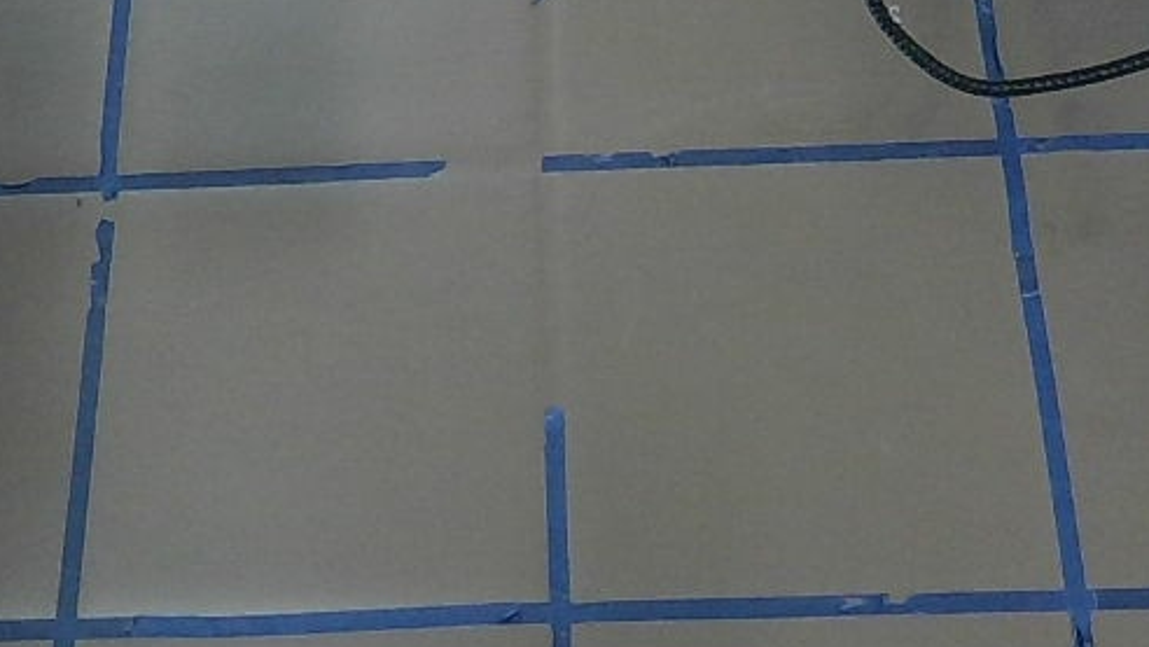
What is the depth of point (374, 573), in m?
0.797
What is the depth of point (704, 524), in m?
0.798
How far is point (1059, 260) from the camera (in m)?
0.843
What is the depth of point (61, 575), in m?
0.802
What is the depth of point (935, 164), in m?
0.869
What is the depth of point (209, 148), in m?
0.900
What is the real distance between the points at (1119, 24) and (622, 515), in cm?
39.6
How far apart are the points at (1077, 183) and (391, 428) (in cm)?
38.4
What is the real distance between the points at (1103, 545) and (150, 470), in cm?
47.0
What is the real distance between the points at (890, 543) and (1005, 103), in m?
0.250
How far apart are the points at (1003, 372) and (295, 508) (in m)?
0.362
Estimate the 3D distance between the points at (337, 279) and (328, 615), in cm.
17.5
